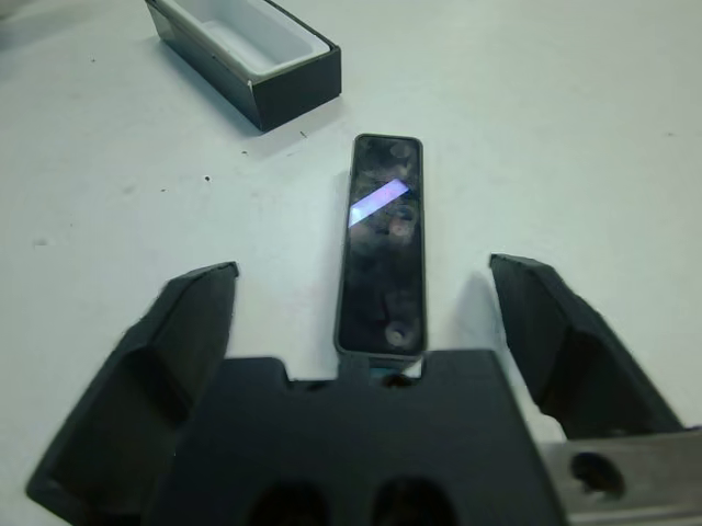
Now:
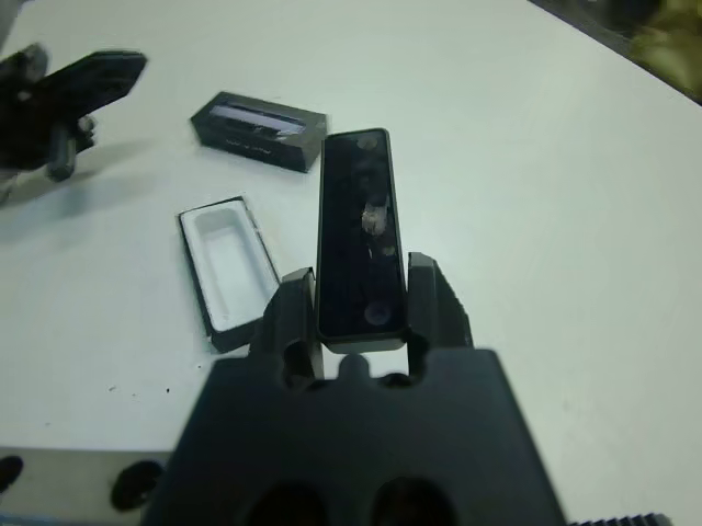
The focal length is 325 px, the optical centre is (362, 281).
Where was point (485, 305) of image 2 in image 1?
[547, 55]
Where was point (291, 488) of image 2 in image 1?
on the gripper
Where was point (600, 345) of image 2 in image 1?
[668, 76]
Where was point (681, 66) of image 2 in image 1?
out of view
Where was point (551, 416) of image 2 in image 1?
[656, 133]
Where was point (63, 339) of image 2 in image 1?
[24, 164]
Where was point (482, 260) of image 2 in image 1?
[524, 21]
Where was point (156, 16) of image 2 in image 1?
out of view
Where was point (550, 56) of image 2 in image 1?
out of view
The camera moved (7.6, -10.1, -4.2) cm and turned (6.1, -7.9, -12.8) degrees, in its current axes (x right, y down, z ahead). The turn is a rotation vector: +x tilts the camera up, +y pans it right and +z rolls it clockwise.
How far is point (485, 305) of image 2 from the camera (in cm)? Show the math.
Same point in image 1: (547, 55)
Lens distortion: small
Without the rotation = (547, 55) rotated by (-6.1, 7.9, 12.8) degrees = (643, 135)
Disparity in y = 135 - 305 = -170 px
Pixels from centre = 135 - 281 = -146 px
Depth = (focal length * move down - pixels from centre * move ahead) / disparity = (325 * (-10.1) - (-146) * (-4.2)) / (-170) = (-3282.5 - 613.2) / (-170) = -3895.7 / (-170) = 22.9 cm
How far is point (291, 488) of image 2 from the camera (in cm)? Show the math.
Same point in image 1: it moves with the camera, so can't triangulate
Depth ~ 4.5 cm
